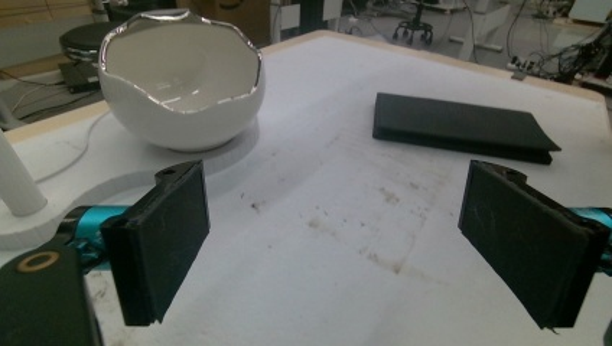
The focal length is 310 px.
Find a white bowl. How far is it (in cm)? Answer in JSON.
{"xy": [181, 62], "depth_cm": 30.9}
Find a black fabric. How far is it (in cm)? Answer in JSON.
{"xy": [482, 130], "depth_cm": 34.4}
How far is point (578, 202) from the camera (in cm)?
28.3
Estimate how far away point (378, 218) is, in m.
0.253
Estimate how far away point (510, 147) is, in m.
0.325
